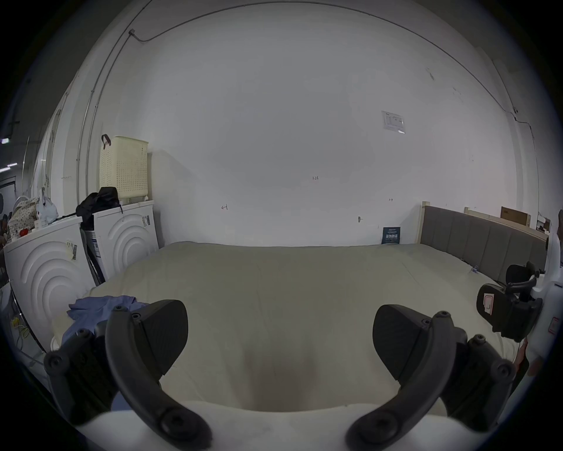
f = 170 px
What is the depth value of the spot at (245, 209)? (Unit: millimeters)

Roughly 1133 millimeters.

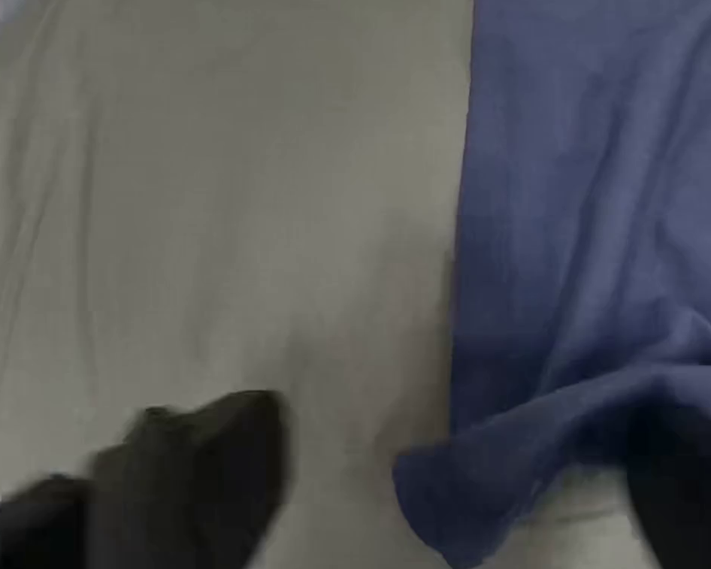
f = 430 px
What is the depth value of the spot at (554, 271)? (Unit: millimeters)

Roughly 152 millimeters.

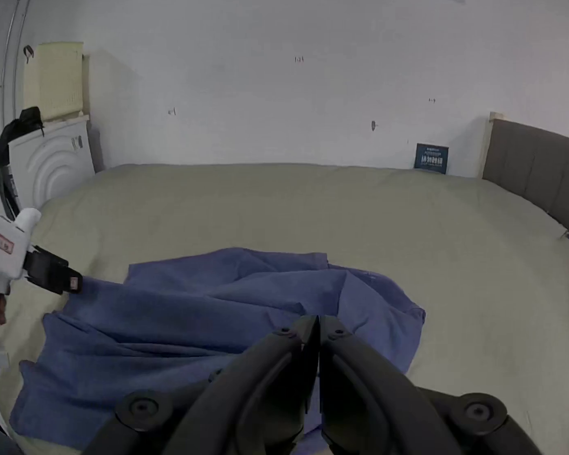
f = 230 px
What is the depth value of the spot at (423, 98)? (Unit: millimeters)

Roughly 784 millimeters.

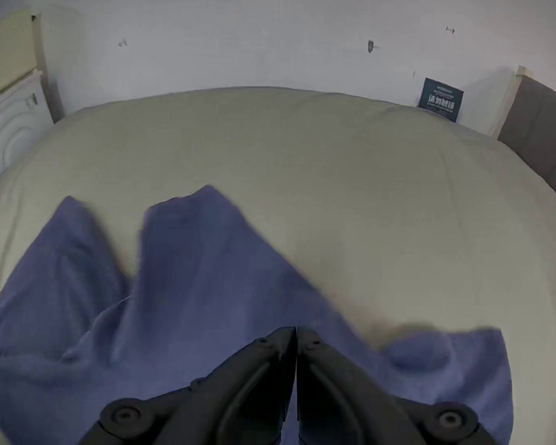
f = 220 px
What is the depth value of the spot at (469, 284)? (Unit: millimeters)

Roughly 167 millimeters.

